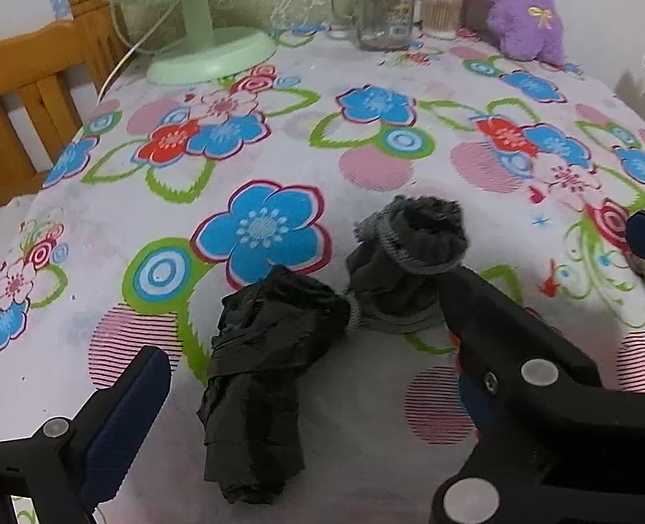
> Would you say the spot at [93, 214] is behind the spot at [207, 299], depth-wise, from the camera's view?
Yes.
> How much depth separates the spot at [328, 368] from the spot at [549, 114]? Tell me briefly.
Something like 149 mm.
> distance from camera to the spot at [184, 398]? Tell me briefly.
Looks like 158 mm.
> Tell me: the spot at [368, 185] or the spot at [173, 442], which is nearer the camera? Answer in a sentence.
Pretty sure it's the spot at [173, 442].
